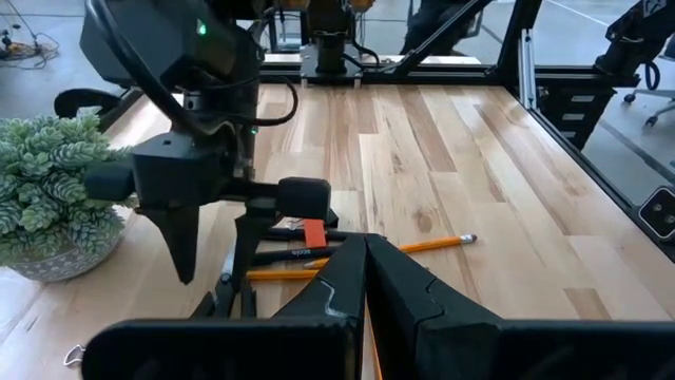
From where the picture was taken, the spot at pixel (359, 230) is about 38.2 centimetres away.
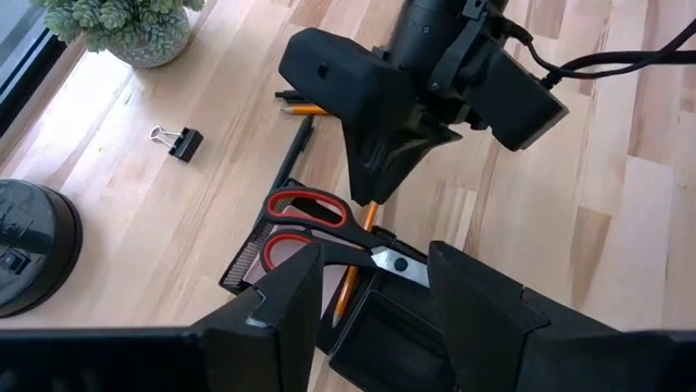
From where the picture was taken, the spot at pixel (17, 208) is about 31.7 centimetres away.
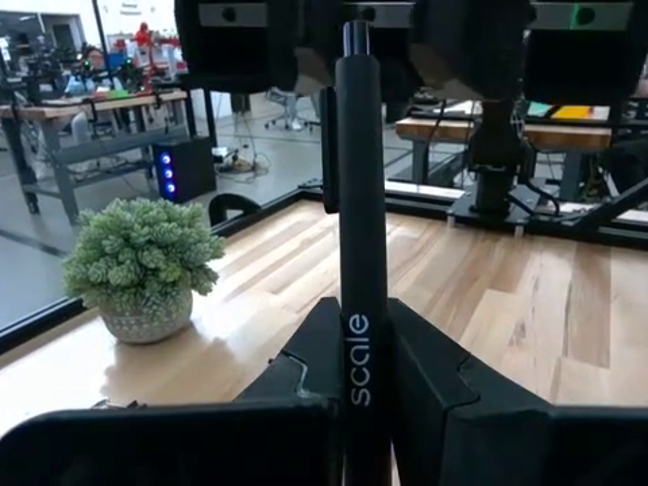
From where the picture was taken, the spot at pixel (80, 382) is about 40.6 centimetres away.
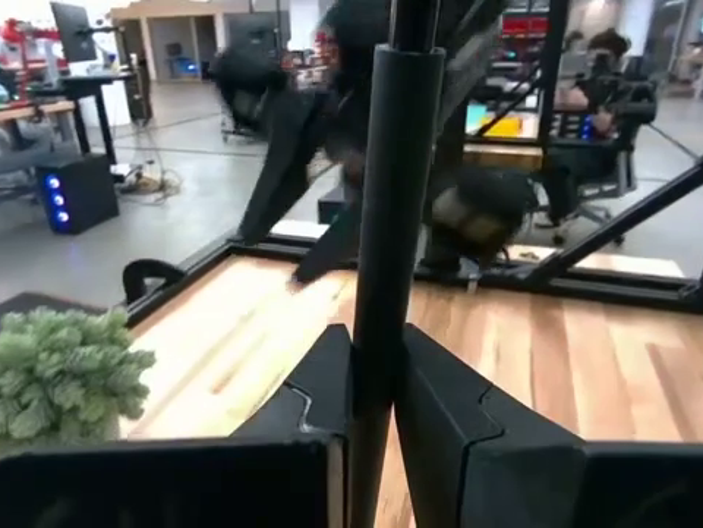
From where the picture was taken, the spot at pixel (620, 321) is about 63.0 centimetres away.
